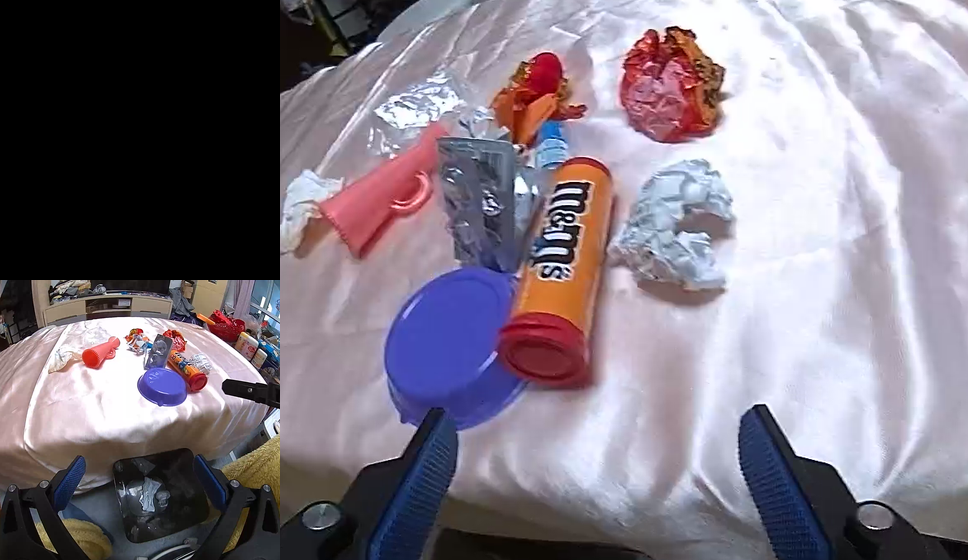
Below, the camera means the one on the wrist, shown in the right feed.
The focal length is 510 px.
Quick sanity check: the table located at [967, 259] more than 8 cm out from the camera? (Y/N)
Y

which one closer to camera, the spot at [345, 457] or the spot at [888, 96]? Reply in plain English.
Going with the spot at [345, 457].

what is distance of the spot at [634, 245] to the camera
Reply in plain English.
The spot at [634, 245] sits about 18.3 cm away.

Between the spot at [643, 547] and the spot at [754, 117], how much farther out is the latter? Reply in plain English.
About 8.3 cm further away.

